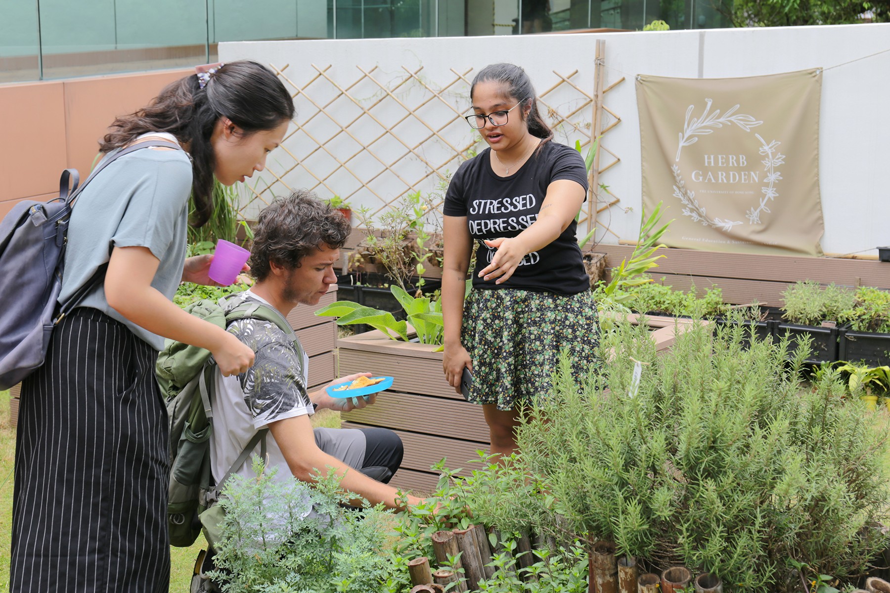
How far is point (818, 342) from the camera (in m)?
4.133
